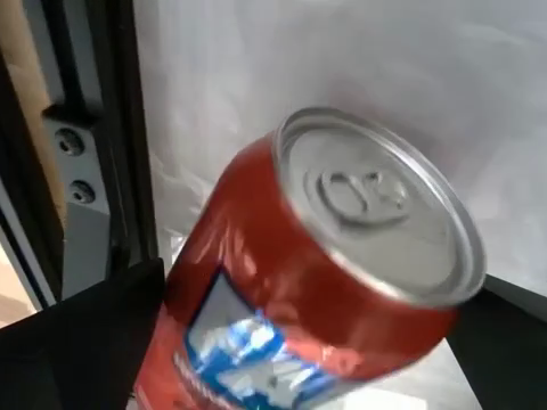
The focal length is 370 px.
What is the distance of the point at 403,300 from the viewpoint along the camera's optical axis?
0.236ft

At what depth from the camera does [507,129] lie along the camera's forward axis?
0.302 feet

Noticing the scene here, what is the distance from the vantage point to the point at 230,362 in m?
0.080

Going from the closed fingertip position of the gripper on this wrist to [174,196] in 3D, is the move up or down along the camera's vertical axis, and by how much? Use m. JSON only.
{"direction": "up", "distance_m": 0.023}

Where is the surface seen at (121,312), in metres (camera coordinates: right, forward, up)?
(-0.034, 0.079, -0.024)

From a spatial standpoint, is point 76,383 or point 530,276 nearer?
point 76,383

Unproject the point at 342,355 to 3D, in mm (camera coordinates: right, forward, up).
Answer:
(14, 73, -30)

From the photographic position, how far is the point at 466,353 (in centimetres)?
9.0

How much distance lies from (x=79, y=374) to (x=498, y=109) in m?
0.107

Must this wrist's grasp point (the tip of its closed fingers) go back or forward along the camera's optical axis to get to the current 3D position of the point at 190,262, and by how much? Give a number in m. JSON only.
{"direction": "back", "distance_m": 0.022}

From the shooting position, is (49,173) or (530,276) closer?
(530,276)

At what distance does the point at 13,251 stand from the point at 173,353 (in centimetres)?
11.6

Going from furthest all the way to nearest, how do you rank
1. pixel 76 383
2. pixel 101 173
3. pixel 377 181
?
pixel 101 173 > pixel 377 181 > pixel 76 383

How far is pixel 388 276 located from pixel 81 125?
0.286 feet

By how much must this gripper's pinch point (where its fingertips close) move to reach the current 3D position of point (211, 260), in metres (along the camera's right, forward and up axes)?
(-0.019, -0.028, 0.008)

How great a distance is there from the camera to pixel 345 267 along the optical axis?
7.1 cm

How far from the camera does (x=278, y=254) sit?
2.86 inches

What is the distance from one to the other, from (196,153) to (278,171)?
0.053 meters

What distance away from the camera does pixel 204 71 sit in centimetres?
10.2

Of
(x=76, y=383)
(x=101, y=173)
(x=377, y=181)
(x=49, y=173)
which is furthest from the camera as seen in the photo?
(x=49, y=173)

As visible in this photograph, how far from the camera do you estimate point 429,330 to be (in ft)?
0.247

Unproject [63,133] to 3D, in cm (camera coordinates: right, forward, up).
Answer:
(-5.9, 10.0, 2.0)

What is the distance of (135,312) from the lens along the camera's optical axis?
0.281 feet

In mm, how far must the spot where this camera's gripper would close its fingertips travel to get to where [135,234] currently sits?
63

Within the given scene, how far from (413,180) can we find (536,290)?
7.1cm

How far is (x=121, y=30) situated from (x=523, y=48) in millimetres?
95

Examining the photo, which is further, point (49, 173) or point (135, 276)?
point (49, 173)
